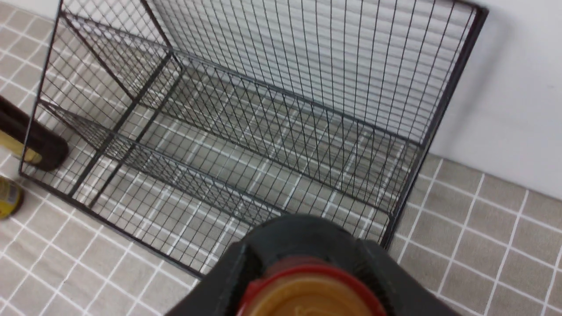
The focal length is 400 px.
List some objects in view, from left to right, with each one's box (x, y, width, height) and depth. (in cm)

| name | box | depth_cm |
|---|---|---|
| yellow jar | [0, 176, 24, 43] | 51.0 |
| dark glass bottle | [0, 96, 69, 75] | 51.0 |
| black wire basket | [21, 0, 465, 277] | 56.1 |

